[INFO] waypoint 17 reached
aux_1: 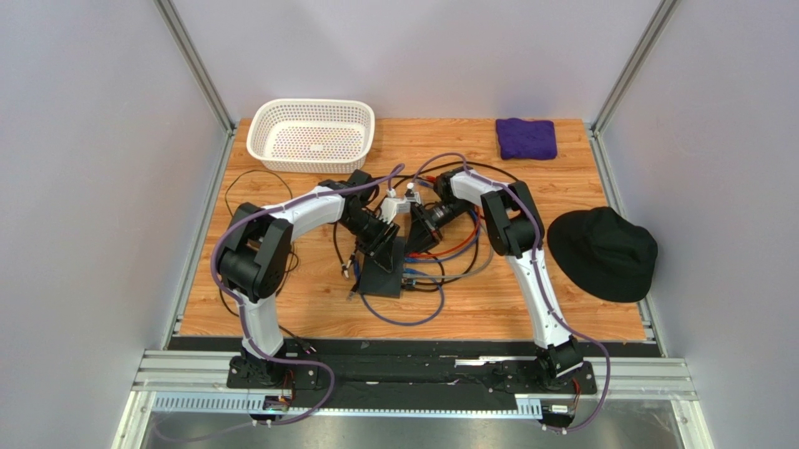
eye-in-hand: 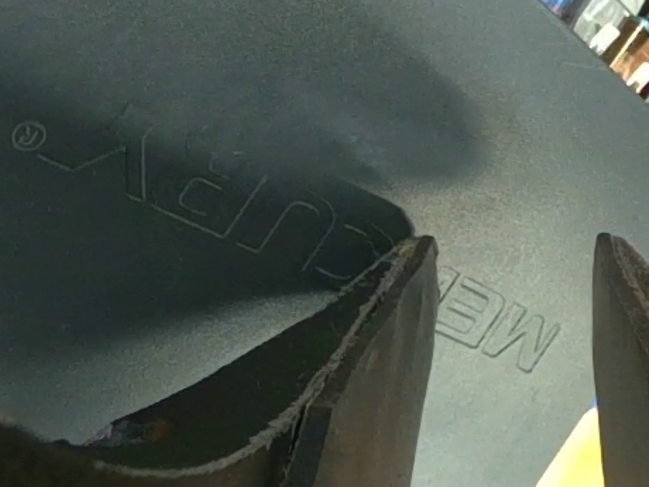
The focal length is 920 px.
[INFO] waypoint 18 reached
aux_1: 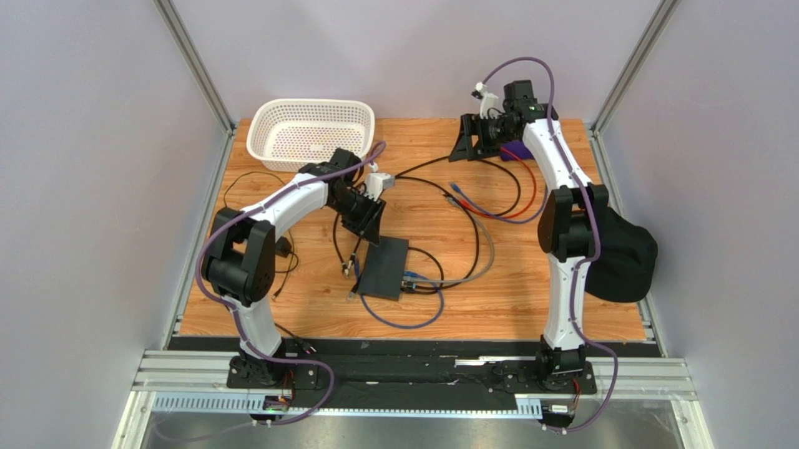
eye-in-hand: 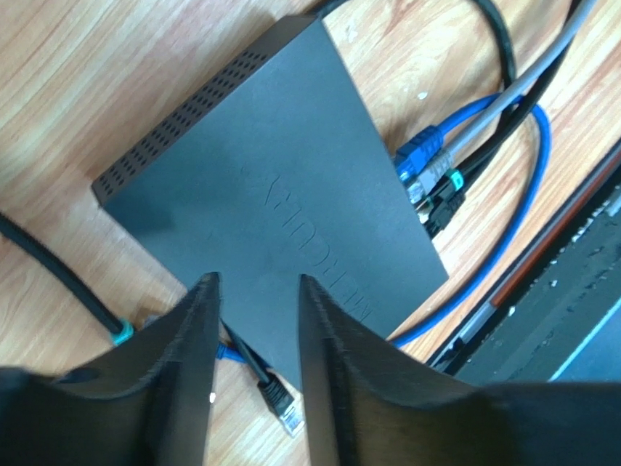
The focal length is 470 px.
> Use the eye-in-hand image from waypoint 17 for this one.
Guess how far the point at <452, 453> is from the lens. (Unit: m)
~0.178 metres
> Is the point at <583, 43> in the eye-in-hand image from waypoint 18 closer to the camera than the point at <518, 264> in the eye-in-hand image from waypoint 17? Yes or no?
no
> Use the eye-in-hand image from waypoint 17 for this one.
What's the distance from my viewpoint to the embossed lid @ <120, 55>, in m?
~0.113 metres
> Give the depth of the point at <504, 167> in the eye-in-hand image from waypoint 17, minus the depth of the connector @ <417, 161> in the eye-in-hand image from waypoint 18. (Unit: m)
-0.077 metres
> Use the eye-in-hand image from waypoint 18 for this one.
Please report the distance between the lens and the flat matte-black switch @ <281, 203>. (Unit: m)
~0.186 metres
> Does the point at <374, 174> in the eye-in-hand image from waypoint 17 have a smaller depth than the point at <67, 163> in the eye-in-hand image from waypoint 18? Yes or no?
yes
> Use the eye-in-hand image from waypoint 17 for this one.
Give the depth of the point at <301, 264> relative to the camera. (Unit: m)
~0.140 metres
